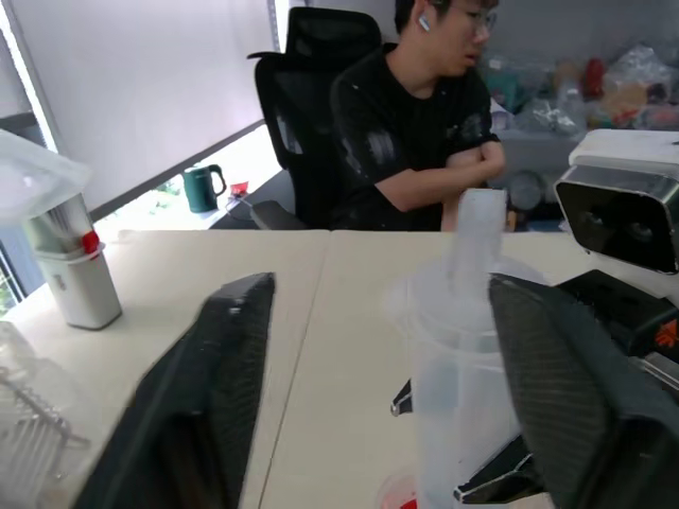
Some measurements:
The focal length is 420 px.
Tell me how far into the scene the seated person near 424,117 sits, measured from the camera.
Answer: 36.7 inches
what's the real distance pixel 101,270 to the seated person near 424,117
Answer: 28.7 inches
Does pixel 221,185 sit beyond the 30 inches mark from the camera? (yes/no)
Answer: yes
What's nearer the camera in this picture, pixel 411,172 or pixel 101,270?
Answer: pixel 101,270
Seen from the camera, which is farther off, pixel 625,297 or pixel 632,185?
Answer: pixel 625,297
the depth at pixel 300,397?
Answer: 15.6 inches
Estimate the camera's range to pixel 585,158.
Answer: 6.1 inches
